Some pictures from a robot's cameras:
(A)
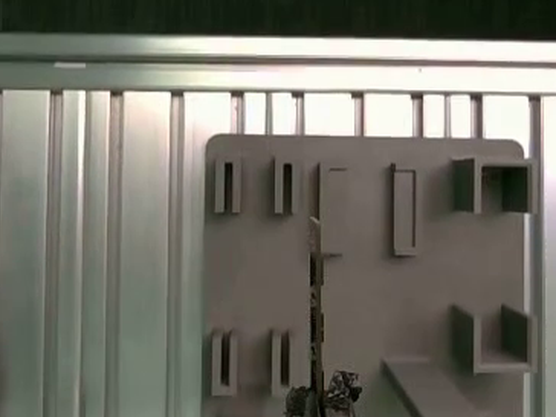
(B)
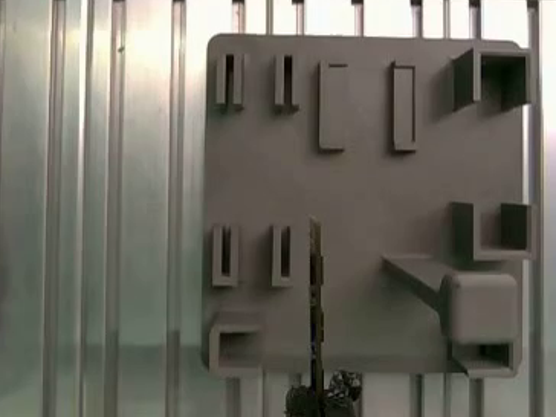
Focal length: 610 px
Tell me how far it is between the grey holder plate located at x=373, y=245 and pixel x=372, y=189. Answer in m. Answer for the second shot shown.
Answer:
0.035
